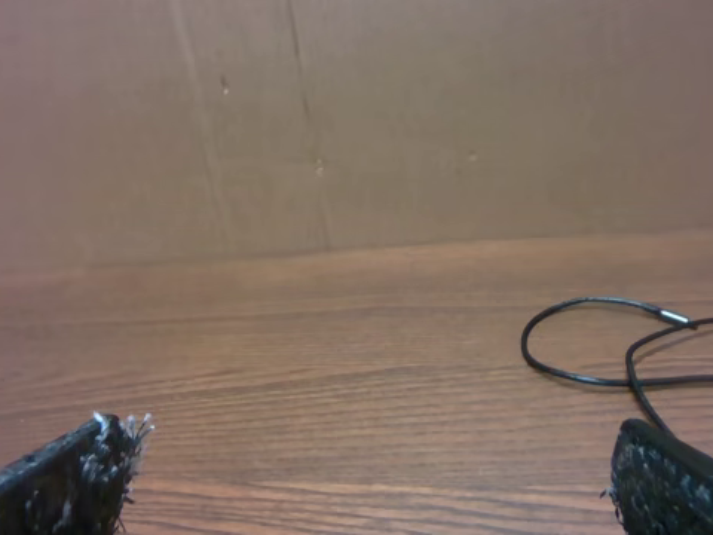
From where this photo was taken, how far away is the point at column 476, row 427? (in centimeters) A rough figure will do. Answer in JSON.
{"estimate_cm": 33}
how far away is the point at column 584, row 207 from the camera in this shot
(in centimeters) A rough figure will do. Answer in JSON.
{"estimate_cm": 58}
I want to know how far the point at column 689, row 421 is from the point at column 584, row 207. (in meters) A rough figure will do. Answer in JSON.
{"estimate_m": 0.33}
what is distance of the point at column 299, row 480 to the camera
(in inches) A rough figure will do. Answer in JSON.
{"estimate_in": 13}
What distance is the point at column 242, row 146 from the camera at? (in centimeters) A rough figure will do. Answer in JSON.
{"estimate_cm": 62}
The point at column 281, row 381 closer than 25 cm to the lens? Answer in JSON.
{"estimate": false}
